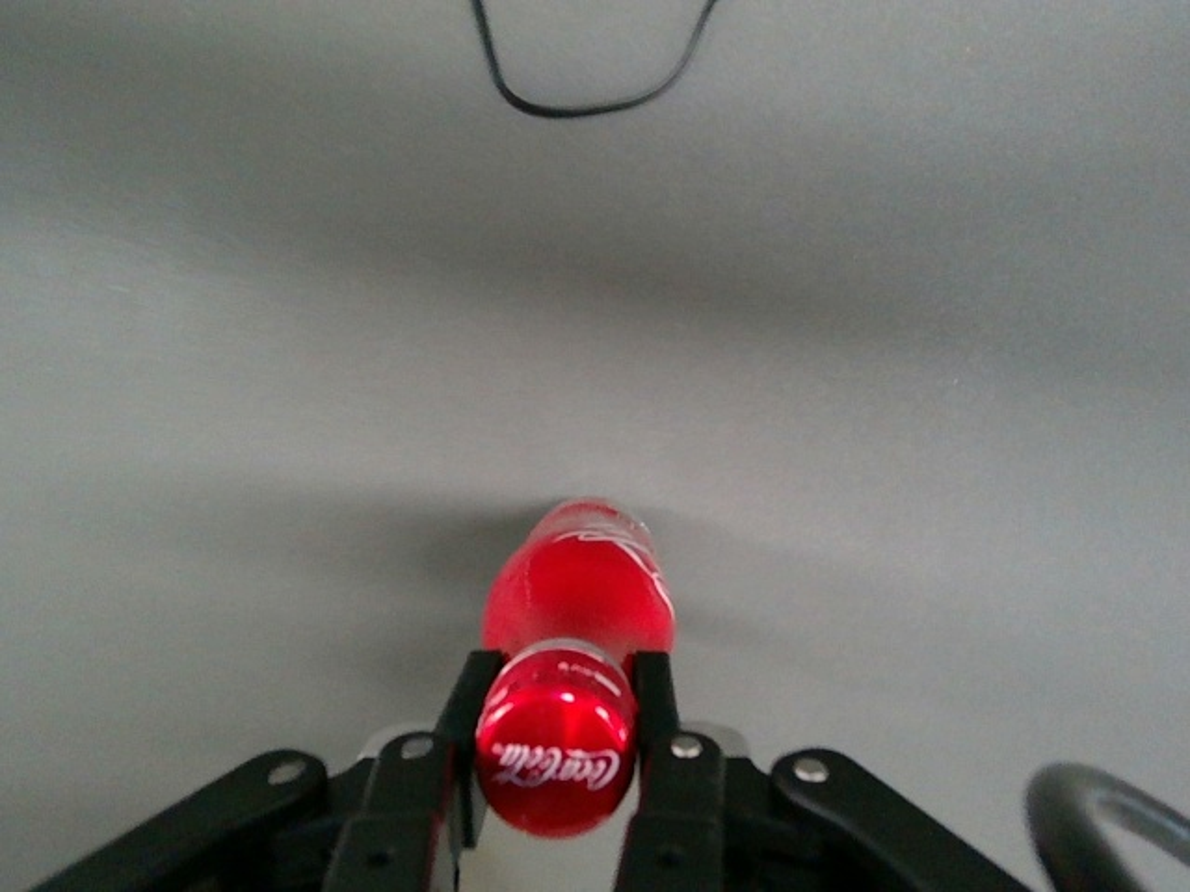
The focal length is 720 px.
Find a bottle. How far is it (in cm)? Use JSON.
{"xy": [581, 599], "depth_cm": 15.5}
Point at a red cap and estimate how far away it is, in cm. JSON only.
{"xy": [555, 751], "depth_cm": 10.9}
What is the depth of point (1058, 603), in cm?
32.5
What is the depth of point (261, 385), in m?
0.323
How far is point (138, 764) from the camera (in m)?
0.333
